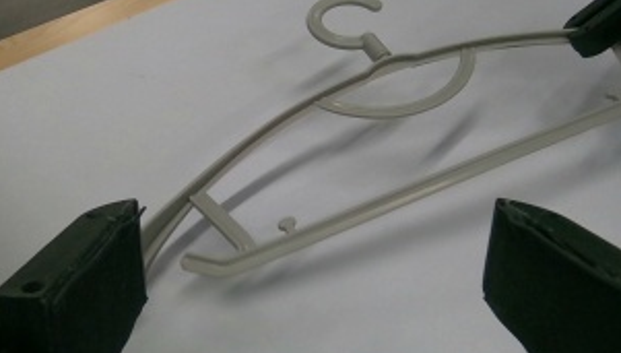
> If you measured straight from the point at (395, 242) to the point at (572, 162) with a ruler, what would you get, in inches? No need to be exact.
6
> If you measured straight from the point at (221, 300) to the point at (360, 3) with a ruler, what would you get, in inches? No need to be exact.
14
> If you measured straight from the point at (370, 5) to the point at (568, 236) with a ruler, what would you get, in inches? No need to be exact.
16
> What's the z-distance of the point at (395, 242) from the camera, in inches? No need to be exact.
11
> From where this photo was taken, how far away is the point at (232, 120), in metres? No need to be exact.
0.34
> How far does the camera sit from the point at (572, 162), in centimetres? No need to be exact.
33
